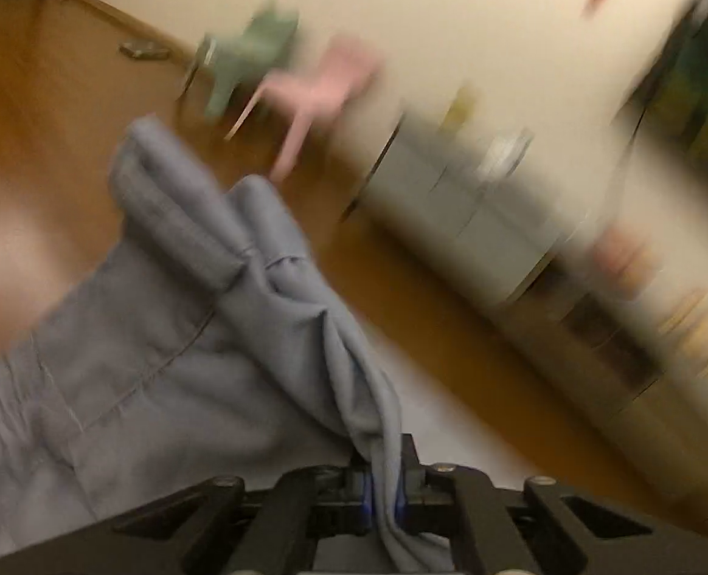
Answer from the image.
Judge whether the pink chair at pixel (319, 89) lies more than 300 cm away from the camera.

nope

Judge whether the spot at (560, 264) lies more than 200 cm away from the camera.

nope

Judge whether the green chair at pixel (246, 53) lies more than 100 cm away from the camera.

yep

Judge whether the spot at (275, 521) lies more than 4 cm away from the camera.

yep

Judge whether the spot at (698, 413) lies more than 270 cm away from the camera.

nope

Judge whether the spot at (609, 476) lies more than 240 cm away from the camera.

nope

